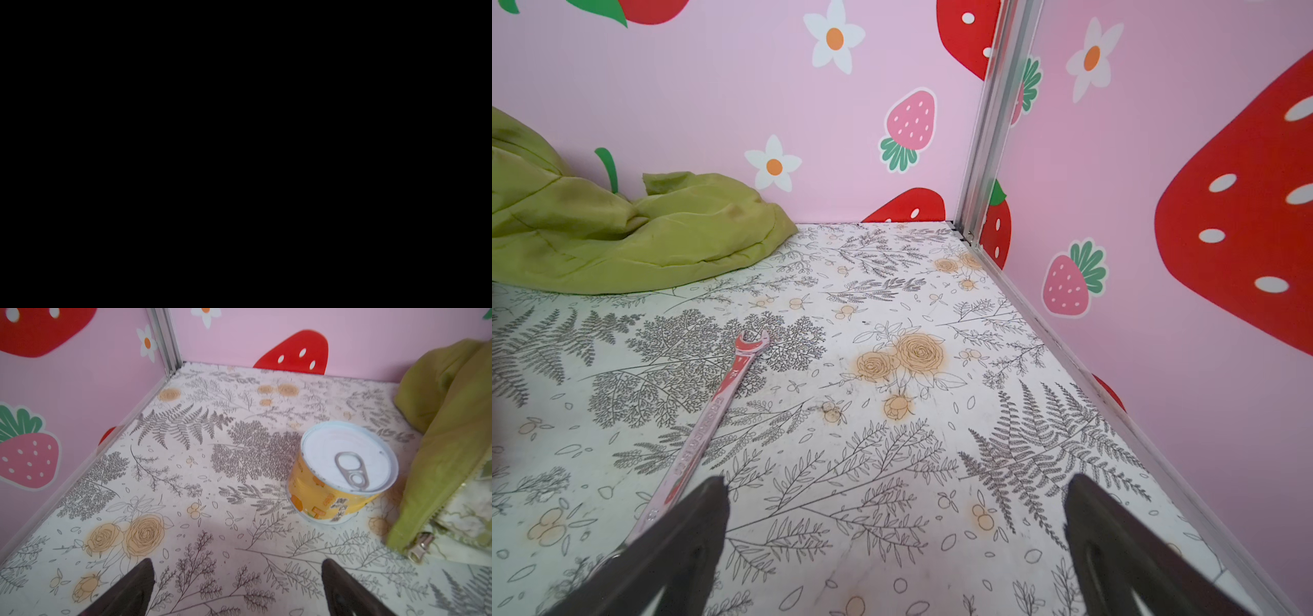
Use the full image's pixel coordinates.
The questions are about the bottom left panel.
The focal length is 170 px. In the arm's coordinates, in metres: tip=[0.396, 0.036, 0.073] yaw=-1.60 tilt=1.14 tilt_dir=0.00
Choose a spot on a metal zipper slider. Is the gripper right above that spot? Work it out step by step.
Metal zipper slider: at (420, 547)
Spot straight below the gripper: (241, 585)
Error right in the picture ≈ 0.155 m
Error up in the picture ≈ 0.024 m
Picture right, in the arm's axes = (cos(yaw), sin(yaw)) = (cos(-1.60), sin(-1.60)) = (-0.029, -1.000)
Picture up, in the arm's axes = (-sin(yaw), cos(yaw)) = (1.000, -0.029)
Move = error right × picture right + error up × picture up = 0.155 × (-0.029, -1.000) + 0.024 × (1.000, -0.029) = (0.020, -0.156) m
Goal = tip + move = (0.396, 0.036) + (0.020, -0.156) = (0.416, -0.120) m
Length of the move = √(0.020² + (-0.156)²) = 0.157 m
Lined up (within 0.02 m)? 0.157 ≥ 0.02, so no
